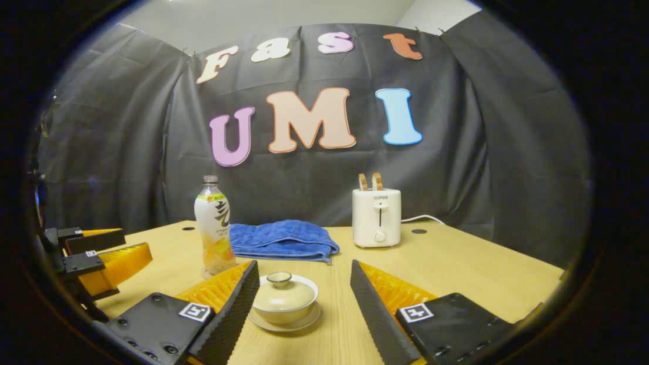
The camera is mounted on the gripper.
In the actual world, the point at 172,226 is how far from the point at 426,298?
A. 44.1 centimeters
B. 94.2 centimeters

B.

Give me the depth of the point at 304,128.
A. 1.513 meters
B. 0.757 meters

B.

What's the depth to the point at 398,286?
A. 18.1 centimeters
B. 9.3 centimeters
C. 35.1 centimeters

B.

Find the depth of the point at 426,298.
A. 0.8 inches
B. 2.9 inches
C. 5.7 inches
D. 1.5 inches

B.

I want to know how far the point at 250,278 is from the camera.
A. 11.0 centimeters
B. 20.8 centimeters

A.

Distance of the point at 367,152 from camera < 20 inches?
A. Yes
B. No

B.

